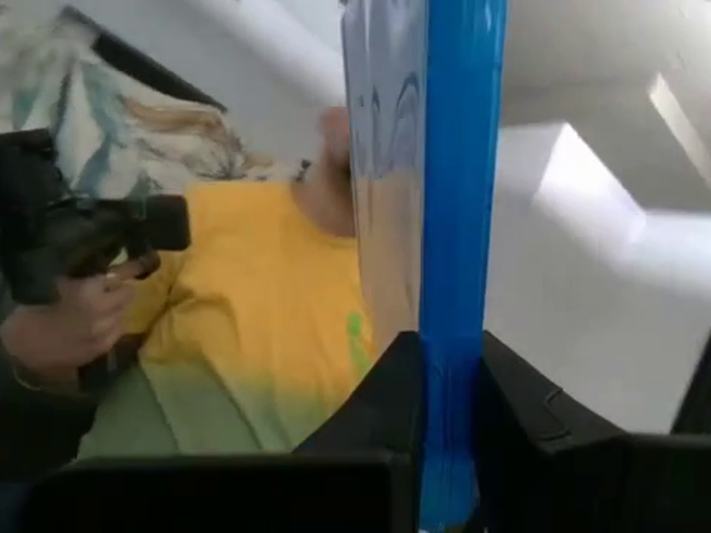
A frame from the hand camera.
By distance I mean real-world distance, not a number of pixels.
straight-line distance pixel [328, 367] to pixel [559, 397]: 49 centimetres
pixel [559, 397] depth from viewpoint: 7 centimetres
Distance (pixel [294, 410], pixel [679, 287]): 268 centimetres
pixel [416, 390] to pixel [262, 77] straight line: 220 centimetres
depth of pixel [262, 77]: 207 centimetres
